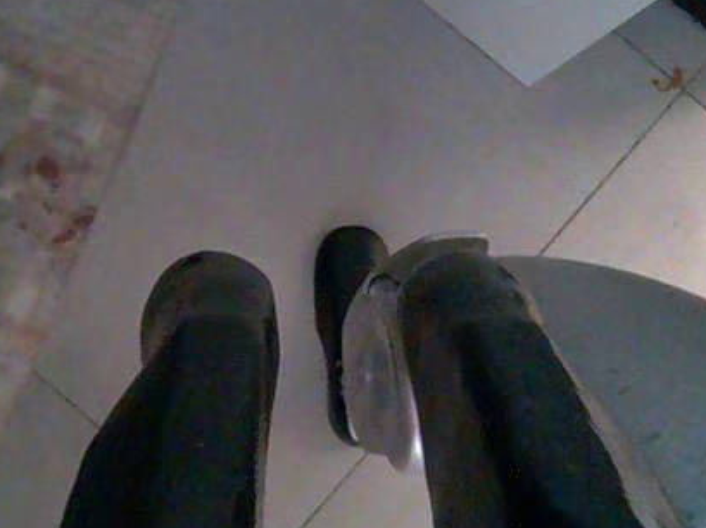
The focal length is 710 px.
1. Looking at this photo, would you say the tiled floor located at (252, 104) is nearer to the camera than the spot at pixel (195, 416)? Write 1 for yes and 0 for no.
0
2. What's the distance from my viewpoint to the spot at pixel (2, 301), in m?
~0.612 m.
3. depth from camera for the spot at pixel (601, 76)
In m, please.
~0.631 m.
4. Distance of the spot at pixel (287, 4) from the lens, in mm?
~610 mm.
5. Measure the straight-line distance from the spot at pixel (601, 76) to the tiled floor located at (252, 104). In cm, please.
~30.6 cm.
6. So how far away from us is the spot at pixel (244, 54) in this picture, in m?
~0.611 m.
